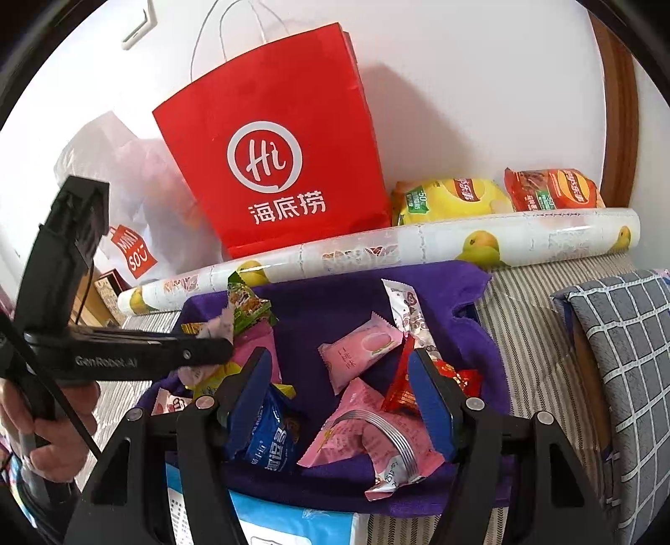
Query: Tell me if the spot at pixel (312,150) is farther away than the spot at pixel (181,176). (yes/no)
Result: no
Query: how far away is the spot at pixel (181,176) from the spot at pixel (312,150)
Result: 23.2 cm
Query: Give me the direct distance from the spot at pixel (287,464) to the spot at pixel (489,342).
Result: 17.4 cm
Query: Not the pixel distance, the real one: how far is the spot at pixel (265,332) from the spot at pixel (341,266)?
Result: 9.9 cm
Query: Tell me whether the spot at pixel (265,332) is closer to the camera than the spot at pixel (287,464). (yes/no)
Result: no
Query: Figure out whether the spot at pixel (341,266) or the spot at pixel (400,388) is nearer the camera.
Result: the spot at pixel (400,388)
